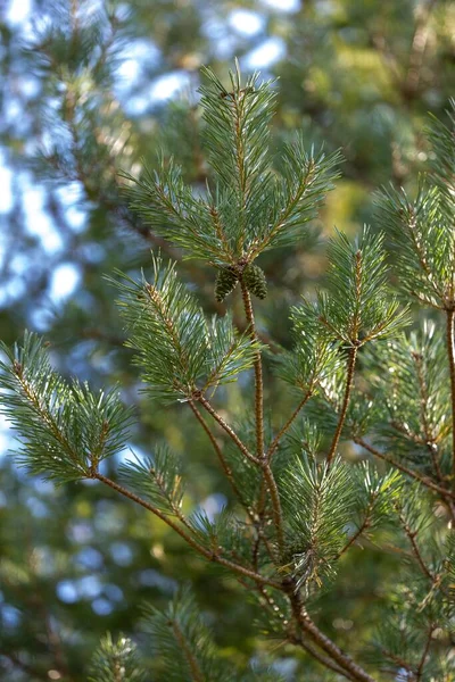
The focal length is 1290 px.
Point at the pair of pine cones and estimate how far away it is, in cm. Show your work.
Position in the image: (248, 280)
Edges: (215, 282), (265, 280)
Apparent size = √((265 − 215)² + (282 − 280)²) = 50 px
Physical size ≈ 5.3 cm
Distance from the camera = focal length × physical size / apparent size = 1290 × 5.3 / 50 = 136.7 cm
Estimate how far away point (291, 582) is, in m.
1.443
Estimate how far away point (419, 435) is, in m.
1.623
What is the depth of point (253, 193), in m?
1.364
